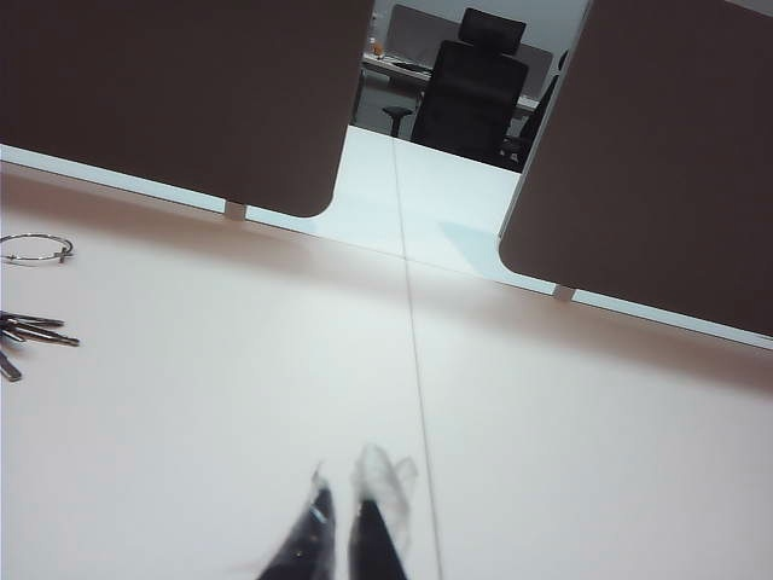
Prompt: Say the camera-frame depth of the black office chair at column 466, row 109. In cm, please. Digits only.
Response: 287.6

